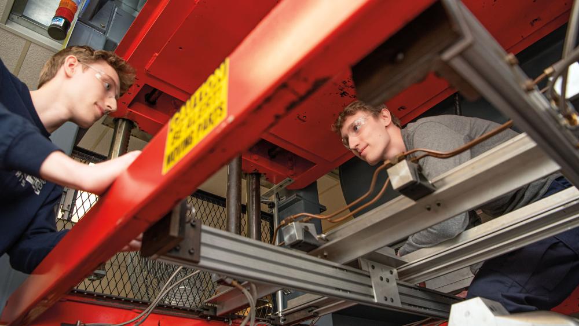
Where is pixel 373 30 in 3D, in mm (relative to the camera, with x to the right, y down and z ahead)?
(112, -176, 595)

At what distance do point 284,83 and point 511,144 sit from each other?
2.22 ft

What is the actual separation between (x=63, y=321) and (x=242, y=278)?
1.99ft

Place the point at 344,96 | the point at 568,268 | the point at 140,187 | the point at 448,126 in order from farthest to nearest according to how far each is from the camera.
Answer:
the point at 344,96 > the point at 448,126 > the point at 568,268 > the point at 140,187

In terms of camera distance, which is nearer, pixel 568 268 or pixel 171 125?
pixel 171 125

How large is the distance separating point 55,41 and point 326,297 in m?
1.87

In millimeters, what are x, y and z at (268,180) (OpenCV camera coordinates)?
(-99, 84, 2166)

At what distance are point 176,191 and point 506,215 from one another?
0.95m

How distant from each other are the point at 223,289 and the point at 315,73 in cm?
115

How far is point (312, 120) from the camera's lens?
185cm

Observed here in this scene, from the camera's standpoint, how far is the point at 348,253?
136 centimetres

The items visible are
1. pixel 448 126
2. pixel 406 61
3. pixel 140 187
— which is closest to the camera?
pixel 406 61

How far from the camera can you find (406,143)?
1.53 metres

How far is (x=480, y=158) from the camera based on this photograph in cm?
110

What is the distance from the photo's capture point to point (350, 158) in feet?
6.91

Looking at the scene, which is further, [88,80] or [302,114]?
[302,114]

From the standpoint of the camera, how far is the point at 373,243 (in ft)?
4.27

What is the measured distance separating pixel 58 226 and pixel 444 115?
7.87 feet

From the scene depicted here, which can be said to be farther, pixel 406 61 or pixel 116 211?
pixel 116 211

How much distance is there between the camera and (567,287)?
125 centimetres

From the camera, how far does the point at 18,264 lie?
1.28 metres

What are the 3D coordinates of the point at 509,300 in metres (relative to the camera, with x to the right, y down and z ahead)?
(0.58, 0.36, 1.19)

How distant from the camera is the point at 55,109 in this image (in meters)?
1.32
